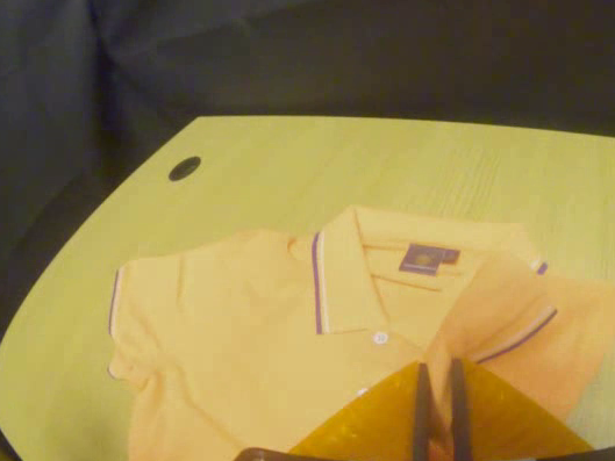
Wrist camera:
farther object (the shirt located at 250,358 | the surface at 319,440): The shirt located at 250,358
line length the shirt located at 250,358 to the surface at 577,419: 22.5 cm
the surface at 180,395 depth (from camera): 26.2 cm
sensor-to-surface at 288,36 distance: 46.0 cm
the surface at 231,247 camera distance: 36.7 cm
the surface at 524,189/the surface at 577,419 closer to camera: The surface at 577,419
